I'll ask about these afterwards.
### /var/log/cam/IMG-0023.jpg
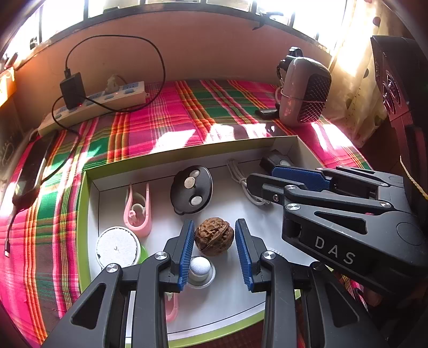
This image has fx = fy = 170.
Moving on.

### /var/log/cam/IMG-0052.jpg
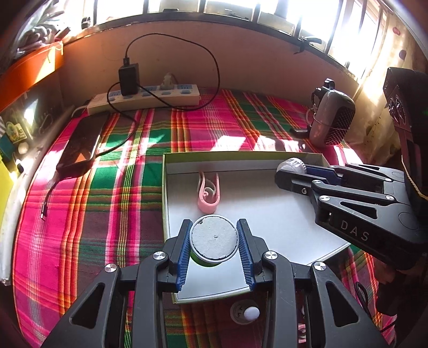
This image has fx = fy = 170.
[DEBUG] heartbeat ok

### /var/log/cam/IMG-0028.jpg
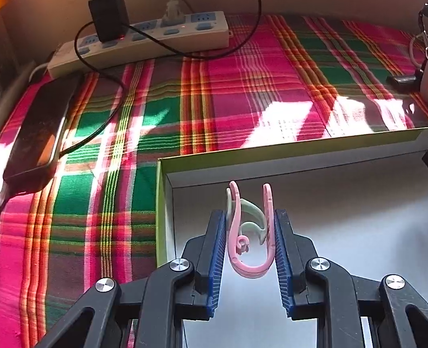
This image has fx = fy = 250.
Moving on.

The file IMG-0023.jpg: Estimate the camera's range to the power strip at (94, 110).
Estimated at 22.5 centimetres.
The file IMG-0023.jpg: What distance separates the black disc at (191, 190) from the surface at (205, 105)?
approx 20.2 centimetres
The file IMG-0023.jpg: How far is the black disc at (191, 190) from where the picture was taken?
Depth: 13.8 centimetres.
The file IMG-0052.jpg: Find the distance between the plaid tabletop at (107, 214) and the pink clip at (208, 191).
It's about 12.0 centimetres.
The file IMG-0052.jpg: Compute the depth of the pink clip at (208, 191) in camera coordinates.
Maybe 17.8 centimetres.
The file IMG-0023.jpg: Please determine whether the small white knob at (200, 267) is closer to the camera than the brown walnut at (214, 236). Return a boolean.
True
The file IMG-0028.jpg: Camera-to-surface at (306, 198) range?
The surface at (306, 198) sits about 16.3 centimetres away.
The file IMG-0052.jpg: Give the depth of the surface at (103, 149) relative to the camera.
It's 21.4 centimetres away.
